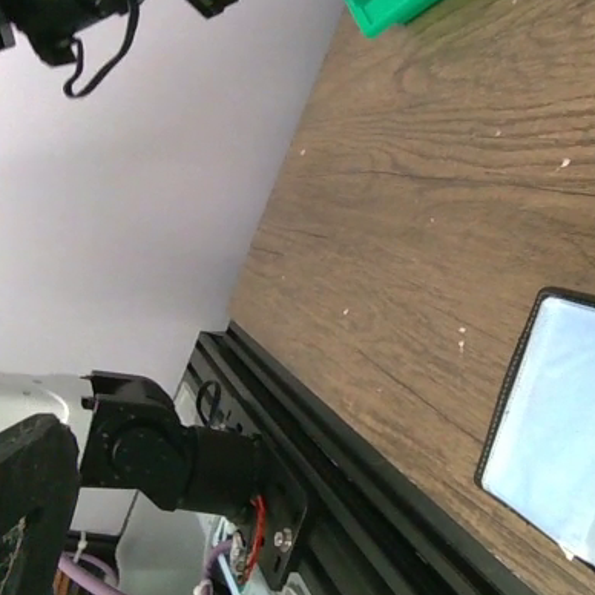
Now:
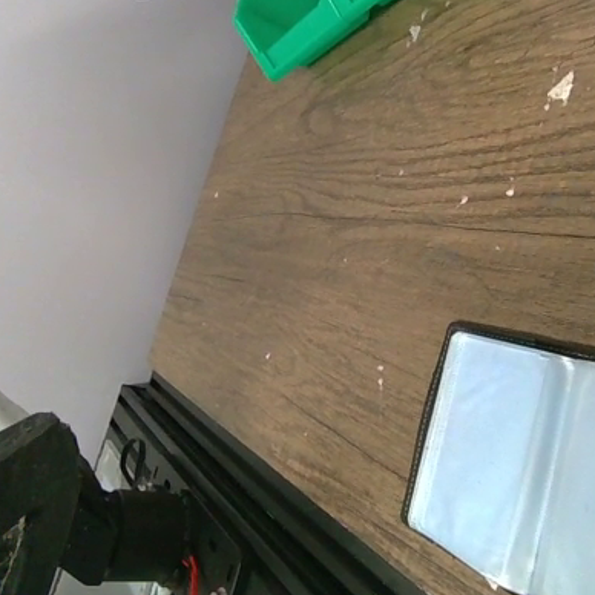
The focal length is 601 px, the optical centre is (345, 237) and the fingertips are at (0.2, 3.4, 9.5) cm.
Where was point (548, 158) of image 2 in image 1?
out of view
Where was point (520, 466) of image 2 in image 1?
out of view
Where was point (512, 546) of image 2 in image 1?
[594, 518]
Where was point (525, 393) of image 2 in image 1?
out of view
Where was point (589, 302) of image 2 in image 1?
out of view
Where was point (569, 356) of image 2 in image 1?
out of view
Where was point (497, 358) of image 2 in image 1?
[592, 326]
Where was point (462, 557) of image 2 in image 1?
[537, 524]
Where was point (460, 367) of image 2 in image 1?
[550, 333]
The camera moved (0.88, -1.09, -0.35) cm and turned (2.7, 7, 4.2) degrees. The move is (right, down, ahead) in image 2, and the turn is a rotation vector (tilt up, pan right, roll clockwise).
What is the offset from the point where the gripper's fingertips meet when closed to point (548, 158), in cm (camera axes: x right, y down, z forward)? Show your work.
Match in image 1: out of view, so can't triangulate
Depth by eye: about 30.0 cm
Right of the camera = (x - centre x) * depth / focal length = (548 - 345) * 30.0 / 601 = 10.1 cm
Down from the camera = (y - centre y) * depth / focal length = (158 - 237) * 30.0 / 601 = -3.9 cm
From the fingertips = (right, down, depth) - fingertips = (10.1, -3.9, 30.0) - (0.2, 3.4, 9.5) = (9.9, -7.3, 20.5) cm
Between the fingers? no
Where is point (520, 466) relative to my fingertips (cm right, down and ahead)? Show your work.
Match in image 1: out of view, so can't triangulate
Depth by eye: about 24.6 cm
Right of the camera: about 7.3 cm
Down from the camera: about 9.5 cm
From the fingertips = (right, down, depth) - fingertips = (7.3, 9.5, 24.6) - (0.2, 3.4, 9.5) = (7.1, 6.1, 15.1) cm
Between the fingers? no
